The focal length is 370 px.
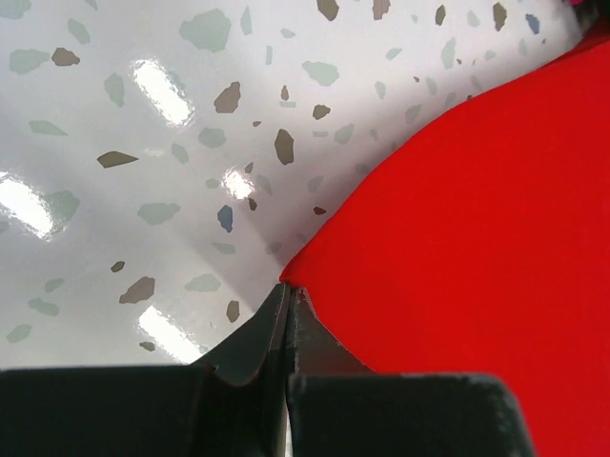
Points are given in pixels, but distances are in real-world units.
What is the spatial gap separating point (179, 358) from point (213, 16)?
19.5cm

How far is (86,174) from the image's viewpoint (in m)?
0.187

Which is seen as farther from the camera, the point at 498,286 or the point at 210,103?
the point at 498,286

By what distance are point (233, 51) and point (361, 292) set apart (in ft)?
0.524

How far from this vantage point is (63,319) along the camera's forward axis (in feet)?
0.630

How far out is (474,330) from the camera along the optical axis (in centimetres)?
26.7

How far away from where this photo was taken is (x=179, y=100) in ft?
0.656

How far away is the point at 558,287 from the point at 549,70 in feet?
0.549

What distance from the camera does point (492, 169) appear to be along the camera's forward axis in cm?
25.2

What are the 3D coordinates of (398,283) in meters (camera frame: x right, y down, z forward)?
(0.056, 0.033, 0.239)

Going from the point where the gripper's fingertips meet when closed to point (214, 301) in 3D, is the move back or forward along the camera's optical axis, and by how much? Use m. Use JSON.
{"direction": "forward", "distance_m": 0.076}

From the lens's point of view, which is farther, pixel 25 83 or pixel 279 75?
pixel 279 75

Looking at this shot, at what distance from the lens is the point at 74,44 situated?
178 millimetres

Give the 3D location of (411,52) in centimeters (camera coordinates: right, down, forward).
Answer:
(6.9, -12.3, 25.4)

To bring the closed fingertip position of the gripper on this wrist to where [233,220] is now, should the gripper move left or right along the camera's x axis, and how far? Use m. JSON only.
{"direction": "left", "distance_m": 0.038}

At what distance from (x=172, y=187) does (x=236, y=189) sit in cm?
3.6

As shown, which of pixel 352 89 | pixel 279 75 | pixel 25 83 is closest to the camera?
pixel 25 83

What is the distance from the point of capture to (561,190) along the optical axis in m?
0.259

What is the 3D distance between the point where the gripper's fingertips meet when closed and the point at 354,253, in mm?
86

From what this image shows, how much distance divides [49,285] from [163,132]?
98 mm

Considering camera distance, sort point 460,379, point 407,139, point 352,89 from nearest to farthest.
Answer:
point 460,379
point 352,89
point 407,139

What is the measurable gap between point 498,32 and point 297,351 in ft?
1.012

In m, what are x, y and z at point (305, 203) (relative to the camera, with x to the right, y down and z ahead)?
(-0.004, -0.018, 0.239)

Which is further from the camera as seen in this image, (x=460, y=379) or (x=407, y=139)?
(x=407, y=139)

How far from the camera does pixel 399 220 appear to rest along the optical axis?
0.235 meters

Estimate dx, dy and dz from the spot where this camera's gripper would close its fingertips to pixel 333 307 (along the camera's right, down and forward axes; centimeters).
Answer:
(2.1, 2.2, 7.8)

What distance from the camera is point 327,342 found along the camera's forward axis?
0.089 metres
